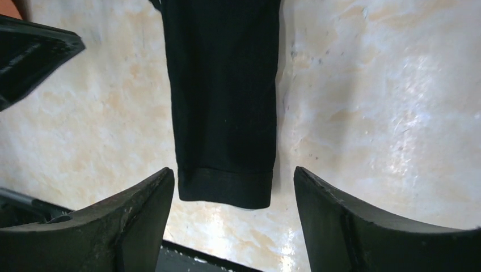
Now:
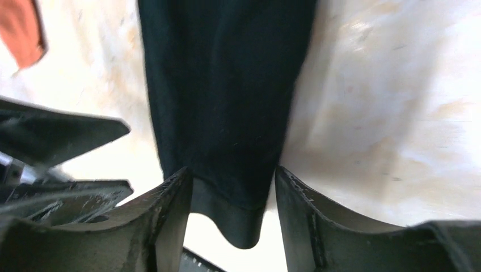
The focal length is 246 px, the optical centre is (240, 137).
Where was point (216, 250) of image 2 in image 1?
[198, 236]
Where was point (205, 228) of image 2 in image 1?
[188, 218]
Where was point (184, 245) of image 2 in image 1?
[167, 239]
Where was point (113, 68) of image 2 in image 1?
[111, 93]
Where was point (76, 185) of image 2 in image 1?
moved
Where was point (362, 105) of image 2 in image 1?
[295, 116]
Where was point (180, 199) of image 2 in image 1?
on the gripper
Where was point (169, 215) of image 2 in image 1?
on the gripper
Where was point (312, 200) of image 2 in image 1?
on the gripper
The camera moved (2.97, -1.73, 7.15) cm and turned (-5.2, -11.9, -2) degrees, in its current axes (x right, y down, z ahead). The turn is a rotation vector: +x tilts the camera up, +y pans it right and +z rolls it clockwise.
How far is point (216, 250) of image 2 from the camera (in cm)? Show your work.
Match in image 1: (198, 236)
Lens distortion: small
With the camera's turn undone = (198, 236) rotated by (5.2, 11.9, 2) degrees = (247, 209)
Disparity in y = 209 − 250 = -41 px
Pixels from centre = 209 − 137 = 72 px
Depth = (focal length × move down − pixels from centre × move ahead) ÷ disparity = (246 × (-1.73) − 72 × 7.15) ÷ (-41) = (-425.58 − 514.8) ÷ (-41) = -940.38 ÷ (-41) = 22.9 cm
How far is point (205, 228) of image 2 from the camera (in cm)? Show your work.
Match in image 1: (188, 218)
Lens distortion: small
With the camera's turn undone = (188, 218) rotated by (5.2, 11.9, 2) degrees = (238, 191)
Disparity in y = 191 − 228 = -37 px
Pixels from centre = 191 − 137 = 54 px
Depth = (focal length × move down − pixels from centre × move ahead) ÷ disparity = (246 × (-1.73) − 54 × 7.15) ÷ (-37) = (-425.58 − 386.1) ÷ (-37) = -811.68 ÷ (-37) = 21.9 cm
